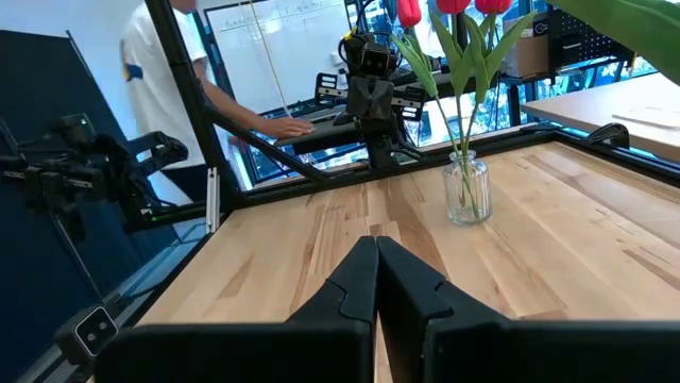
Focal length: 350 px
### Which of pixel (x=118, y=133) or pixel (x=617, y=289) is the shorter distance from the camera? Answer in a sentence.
When pixel (x=118, y=133) and pixel (x=617, y=289) are compared by distance to the camera, the closer is pixel (x=617, y=289).

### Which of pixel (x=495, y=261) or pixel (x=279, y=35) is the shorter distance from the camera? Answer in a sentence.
When pixel (x=495, y=261) and pixel (x=279, y=35) are compared by distance to the camera, the closer is pixel (x=495, y=261).

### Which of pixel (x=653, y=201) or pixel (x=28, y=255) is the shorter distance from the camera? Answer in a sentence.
When pixel (x=653, y=201) and pixel (x=28, y=255) are compared by distance to the camera, the closer is pixel (x=653, y=201).

